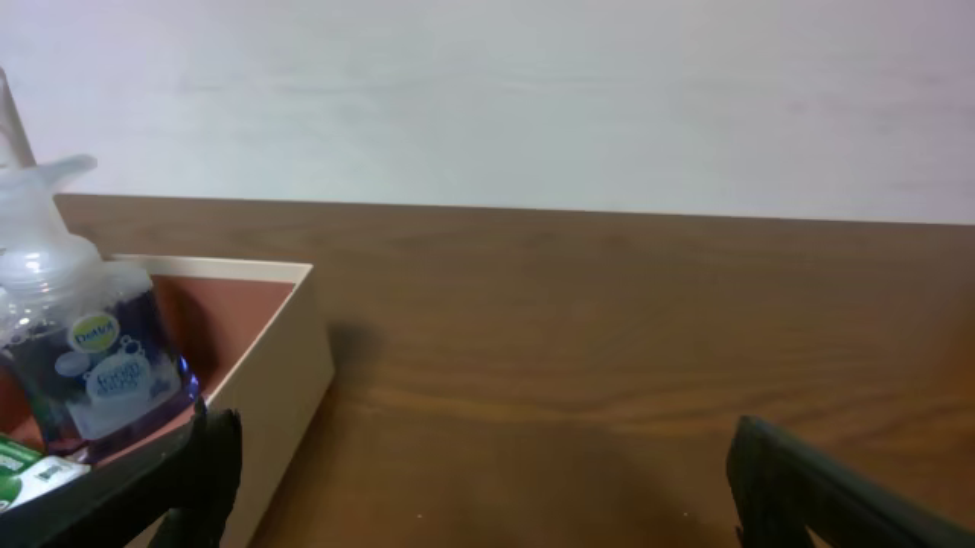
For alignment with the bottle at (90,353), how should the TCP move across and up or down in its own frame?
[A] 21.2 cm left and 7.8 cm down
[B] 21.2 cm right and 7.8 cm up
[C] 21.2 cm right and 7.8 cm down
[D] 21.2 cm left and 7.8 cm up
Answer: A
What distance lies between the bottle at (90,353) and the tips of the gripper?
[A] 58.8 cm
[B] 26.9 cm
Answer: B
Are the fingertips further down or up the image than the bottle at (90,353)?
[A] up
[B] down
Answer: B
